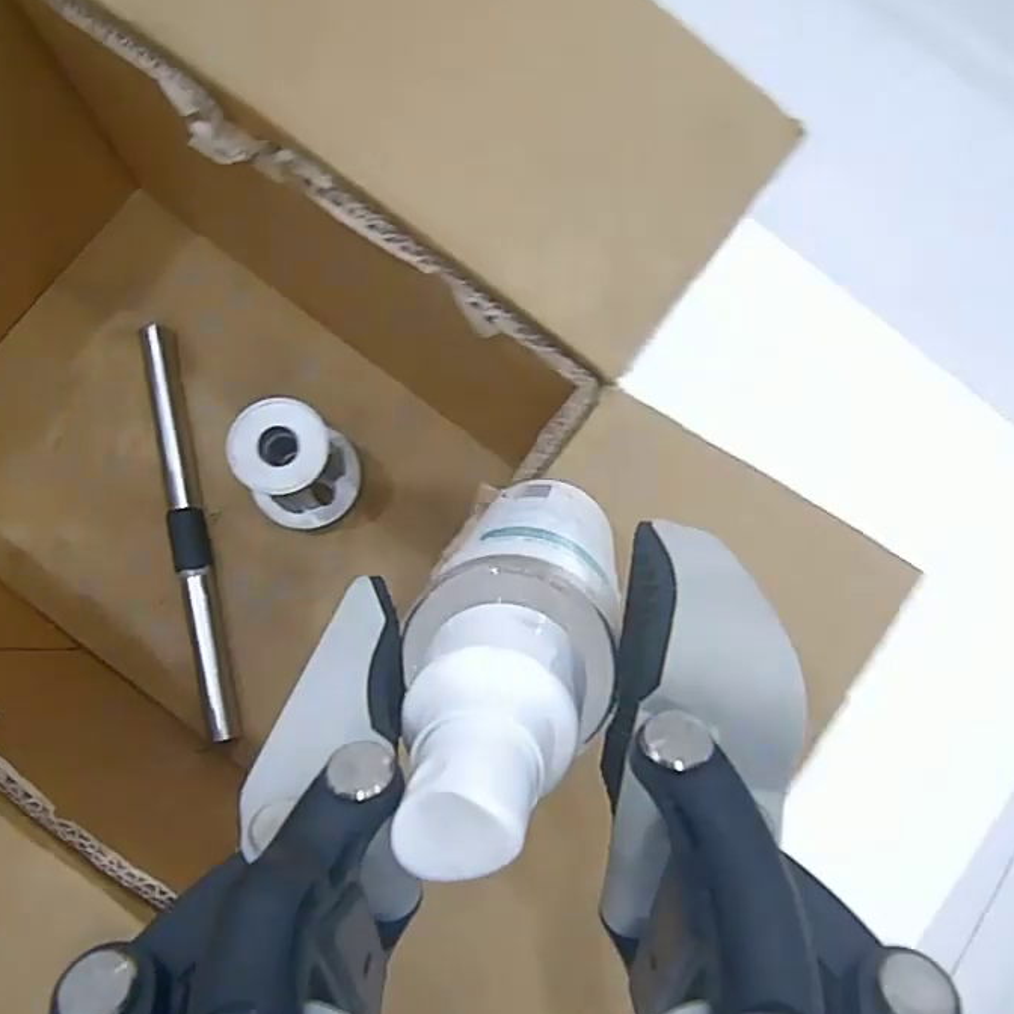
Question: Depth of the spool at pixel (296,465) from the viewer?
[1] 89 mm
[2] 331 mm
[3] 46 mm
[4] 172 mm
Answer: [2] 331 mm

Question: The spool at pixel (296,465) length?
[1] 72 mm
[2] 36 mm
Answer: [1] 72 mm

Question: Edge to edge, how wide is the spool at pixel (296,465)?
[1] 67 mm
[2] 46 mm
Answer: [2] 46 mm

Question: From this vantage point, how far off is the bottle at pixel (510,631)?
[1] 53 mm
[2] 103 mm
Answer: [2] 103 mm

